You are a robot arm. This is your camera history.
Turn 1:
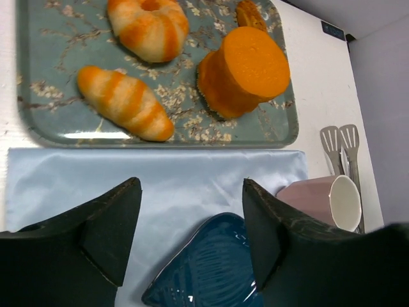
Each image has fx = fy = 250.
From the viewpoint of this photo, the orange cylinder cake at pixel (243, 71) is 13.1 in away.
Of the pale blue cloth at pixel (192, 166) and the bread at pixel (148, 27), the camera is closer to the bread.
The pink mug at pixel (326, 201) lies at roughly 13.8 in from the camera.
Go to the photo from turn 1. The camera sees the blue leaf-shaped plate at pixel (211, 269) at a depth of 13.5 in.
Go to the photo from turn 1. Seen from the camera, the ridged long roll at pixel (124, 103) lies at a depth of 11.5 in.
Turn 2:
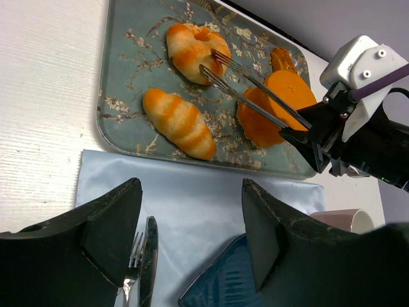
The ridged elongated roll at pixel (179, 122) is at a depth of 13.3 in.
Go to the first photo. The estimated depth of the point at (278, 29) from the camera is 20.3 in.
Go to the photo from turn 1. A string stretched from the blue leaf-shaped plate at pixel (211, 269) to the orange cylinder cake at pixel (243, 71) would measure 10.7 in.
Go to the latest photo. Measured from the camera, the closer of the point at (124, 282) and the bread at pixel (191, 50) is the point at (124, 282).
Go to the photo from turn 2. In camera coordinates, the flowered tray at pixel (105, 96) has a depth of 12.8 in.
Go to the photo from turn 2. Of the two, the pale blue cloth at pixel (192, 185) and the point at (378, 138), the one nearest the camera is the point at (378, 138).
